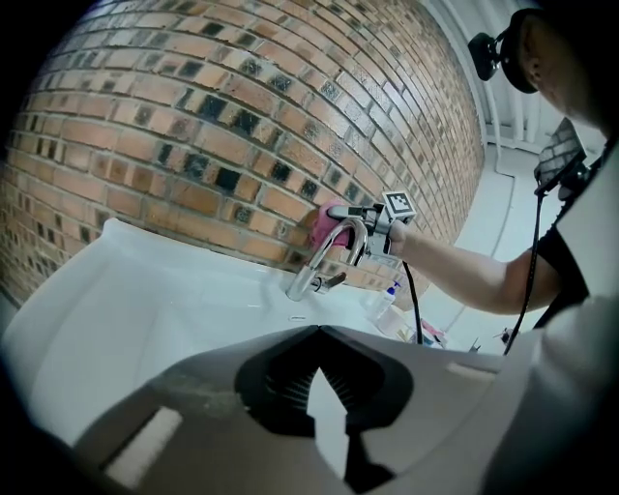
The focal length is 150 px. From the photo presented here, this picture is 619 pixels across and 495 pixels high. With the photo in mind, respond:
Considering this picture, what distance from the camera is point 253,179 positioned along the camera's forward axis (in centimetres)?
28.6

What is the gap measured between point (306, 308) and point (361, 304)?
0.294 meters

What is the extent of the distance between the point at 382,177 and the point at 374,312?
489 millimetres

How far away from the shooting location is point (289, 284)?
41.3 cm

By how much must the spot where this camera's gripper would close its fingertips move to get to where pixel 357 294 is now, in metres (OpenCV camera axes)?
(0.181, 0.135, 0.485)

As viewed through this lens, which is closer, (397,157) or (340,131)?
(340,131)

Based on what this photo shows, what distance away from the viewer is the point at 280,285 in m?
0.395

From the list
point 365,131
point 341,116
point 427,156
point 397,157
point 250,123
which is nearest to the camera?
point 250,123

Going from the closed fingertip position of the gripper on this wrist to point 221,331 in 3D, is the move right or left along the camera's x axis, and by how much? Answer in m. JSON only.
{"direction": "left", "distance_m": 0.176}

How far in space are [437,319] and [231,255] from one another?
154.0 cm

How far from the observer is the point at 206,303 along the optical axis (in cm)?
24.4

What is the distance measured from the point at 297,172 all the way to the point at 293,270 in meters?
0.271

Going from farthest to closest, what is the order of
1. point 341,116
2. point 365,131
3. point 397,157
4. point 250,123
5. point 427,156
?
1. point 427,156
2. point 397,157
3. point 365,131
4. point 341,116
5. point 250,123

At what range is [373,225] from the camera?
300 millimetres

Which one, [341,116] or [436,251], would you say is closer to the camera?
[436,251]

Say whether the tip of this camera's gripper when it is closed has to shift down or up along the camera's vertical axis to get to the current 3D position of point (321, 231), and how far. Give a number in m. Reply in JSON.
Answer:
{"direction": "up", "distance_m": 0.098}

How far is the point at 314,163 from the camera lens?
322 millimetres

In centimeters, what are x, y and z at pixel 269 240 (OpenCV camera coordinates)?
(-11.2, -2.6, 36.4)

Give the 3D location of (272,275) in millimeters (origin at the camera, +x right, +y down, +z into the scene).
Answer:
(-112, 68, 392)

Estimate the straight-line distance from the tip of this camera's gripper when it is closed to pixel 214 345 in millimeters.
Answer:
225

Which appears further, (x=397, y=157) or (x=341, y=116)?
(x=397, y=157)

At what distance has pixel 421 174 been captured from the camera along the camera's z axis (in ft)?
1.570

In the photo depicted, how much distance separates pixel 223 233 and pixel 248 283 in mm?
135

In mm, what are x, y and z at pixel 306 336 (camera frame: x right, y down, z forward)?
(-4, 55, 85)

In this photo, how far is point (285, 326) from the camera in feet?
1.029

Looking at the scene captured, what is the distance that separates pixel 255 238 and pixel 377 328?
0.508 m

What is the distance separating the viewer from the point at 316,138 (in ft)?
0.965
